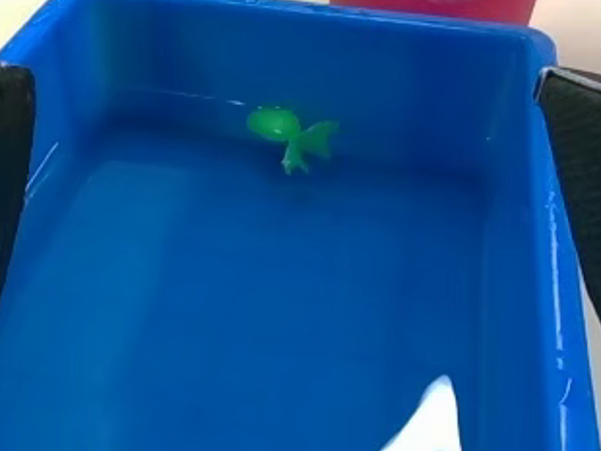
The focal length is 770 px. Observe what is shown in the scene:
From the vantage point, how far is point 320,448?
23.2 centimetres

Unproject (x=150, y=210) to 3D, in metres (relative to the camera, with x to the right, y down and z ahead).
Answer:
(-0.061, -0.006, 0.305)

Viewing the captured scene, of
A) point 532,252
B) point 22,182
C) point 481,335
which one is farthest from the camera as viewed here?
point 481,335

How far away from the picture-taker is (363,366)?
25.1cm

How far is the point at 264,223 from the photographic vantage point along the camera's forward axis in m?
0.299

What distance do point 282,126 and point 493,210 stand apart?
3.51 inches

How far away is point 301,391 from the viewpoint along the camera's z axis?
0.803 feet

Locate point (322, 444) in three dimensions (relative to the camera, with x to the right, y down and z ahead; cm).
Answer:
(0.6, 6.3, 23.3)

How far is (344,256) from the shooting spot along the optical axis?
0.938 feet

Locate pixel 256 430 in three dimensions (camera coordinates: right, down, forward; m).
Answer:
(-0.014, 0.061, 0.236)

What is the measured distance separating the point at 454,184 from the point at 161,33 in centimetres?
13.4

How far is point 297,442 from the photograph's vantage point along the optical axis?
23.3cm

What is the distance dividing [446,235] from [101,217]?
0.440 ft

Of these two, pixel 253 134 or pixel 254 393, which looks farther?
pixel 253 134

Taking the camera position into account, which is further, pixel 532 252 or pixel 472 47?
pixel 472 47

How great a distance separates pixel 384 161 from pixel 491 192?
0.044m

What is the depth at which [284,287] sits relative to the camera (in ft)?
0.903

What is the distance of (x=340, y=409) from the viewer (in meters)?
0.240

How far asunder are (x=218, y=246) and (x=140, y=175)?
0.055 metres

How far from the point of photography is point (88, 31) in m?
0.301

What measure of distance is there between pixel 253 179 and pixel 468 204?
87mm

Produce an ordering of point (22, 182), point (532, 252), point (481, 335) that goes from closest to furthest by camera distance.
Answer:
point (22, 182), point (532, 252), point (481, 335)
